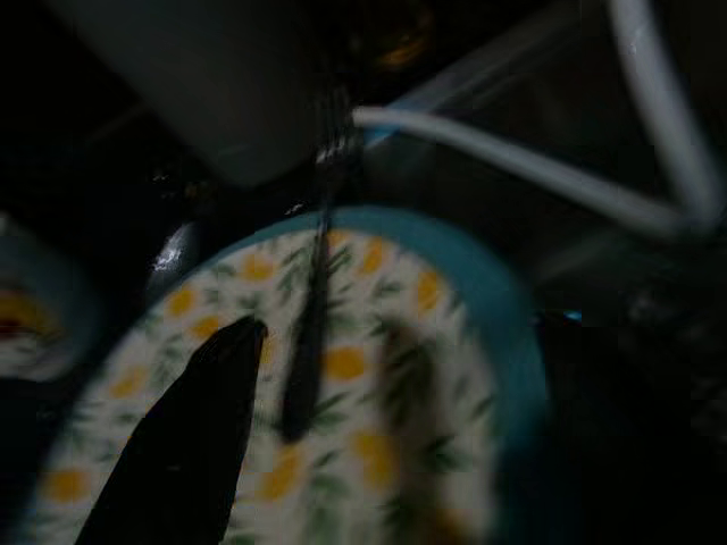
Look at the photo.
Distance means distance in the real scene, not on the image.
What's the length of the vector from pixel (94,305) to pixel (295,227)?
approximately 6.4 inches
From where the camera sits, does pixel (295,227) lie nearer than pixel (167,276)?
yes
Pixel (224,203) is it farther from camera than pixel (454,453)?
yes
does the camera sit more than 4 inches from pixel (283,293)
yes
Which is further off, pixel (594,413) or pixel (94,305)?
pixel (94,305)
Can you measure pixel (167,276) to pixel (283,293)?
approximately 3.9 inches
How far does pixel (224,203) sit from pixel (594,413)?
approximately 11.2 inches
